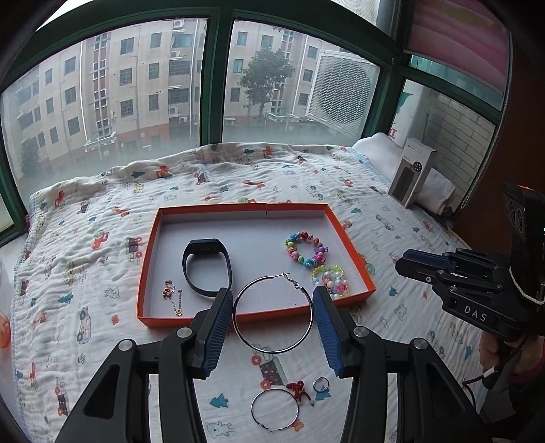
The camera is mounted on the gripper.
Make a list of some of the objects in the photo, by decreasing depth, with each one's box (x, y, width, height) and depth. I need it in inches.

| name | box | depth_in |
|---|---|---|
| air conditioner outdoor unit | [306, 50, 73, 87] | 20.9 |
| white folded cloth | [352, 133, 105, 82] | 18.4 |
| white product box | [388, 138, 49, 70] | 15.7 |
| air conditioner outdoor unit | [169, 105, 10, 11] | 15.0 |
| orange shallow box | [137, 203, 239, 124] | 13.3 |
| colorful beaded bracelet | [285, 231, 43, 37] | 12.2 |
| colorful beaded bracelet | [311, 265, 38, 33] | 11.4 |
| black fitness band | [182, 239, 50, 59] | 11.1 |
| red figurine charm | [286, 380, 28, 26] | 6.8 |

